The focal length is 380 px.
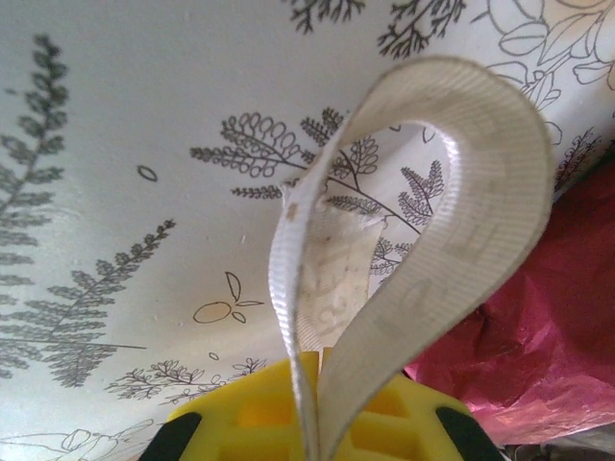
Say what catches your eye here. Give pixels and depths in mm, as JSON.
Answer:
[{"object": "ribbon", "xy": [480, 192], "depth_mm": 66}]

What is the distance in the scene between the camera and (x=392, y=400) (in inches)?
2.76

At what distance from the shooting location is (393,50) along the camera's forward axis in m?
0.053

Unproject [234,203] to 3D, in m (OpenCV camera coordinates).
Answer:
(-0.012, -0.005, 0.061)

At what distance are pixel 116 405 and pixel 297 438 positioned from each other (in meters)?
0.061

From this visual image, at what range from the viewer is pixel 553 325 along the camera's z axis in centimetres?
10.5

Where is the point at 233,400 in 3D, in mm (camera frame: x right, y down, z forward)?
(-14, 31, 68)

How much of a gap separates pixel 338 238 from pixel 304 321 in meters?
0.026

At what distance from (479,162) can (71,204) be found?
6.5 centimetres

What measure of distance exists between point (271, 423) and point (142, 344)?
0.032 metres

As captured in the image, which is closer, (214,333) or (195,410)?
(195,410)

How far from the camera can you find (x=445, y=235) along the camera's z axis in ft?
0.225

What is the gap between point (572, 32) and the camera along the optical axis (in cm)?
6.7

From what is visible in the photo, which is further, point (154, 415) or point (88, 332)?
point (154, 415)

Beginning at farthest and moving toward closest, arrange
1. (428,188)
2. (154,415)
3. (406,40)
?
(154,415), (428,188), (406,40)

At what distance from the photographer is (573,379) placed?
0.106 m

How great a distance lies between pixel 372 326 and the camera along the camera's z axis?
70mm

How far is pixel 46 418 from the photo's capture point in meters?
0.083
